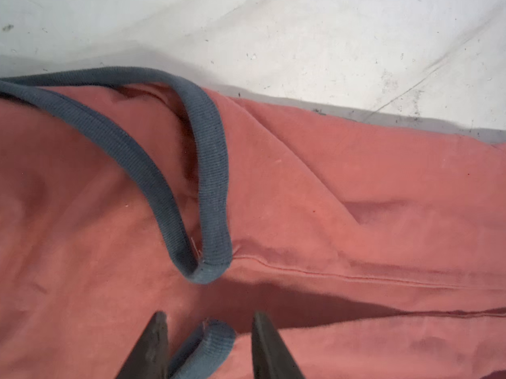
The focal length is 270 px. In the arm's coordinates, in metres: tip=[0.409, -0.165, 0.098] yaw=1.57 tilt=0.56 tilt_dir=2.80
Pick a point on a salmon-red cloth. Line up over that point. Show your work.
Salmon-red cloth: pixel (417, 270)
Where the gripper would land: (191, 280)
Error right in the picture: about 0.172 m
Error up in the picture: about -0.011 m (measured parallel to the ground, though from here the point appears above the landing spot)
Picture right, in the arm's axes = (cos(yaw), sin(yaw)) = (cos(1.57), sin(1.57)) = (0.001, 1.000)
Picture up, in the arm's axes = (-sin(yaw), cos(yaw)) = (-1.000, 0.001)
Move = error right * picture right + error up * picture up = 0.172 * (0.001, 1.000) + (-0.011) * (-1.000, 0.001) = (0.011, 0.172) m
Goal = tip + move = (0.409, -0.165) + (0.011, 0.172) = (0.420, 0.007) m
Length of the move = sqrt(0.011^2 + 0.172^2) = 0.172 m
Lined up before moving (within 0.02 m)? 0.172 >= 0.02, so no
